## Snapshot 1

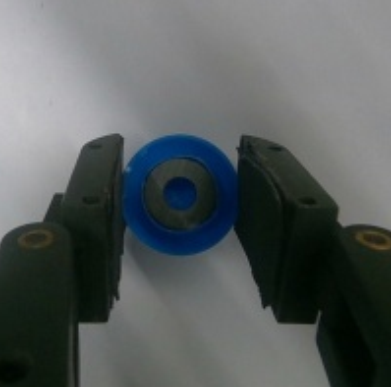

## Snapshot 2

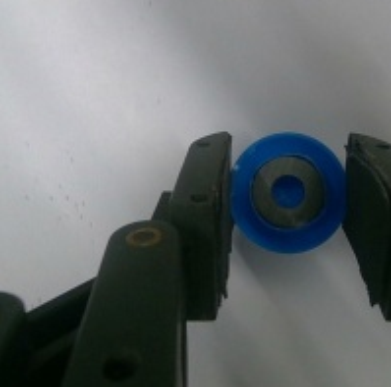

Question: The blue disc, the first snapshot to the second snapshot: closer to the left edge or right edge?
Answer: Right edge.

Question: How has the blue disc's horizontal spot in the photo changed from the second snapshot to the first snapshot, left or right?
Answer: Left.

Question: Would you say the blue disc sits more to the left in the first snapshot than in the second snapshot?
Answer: Yes.

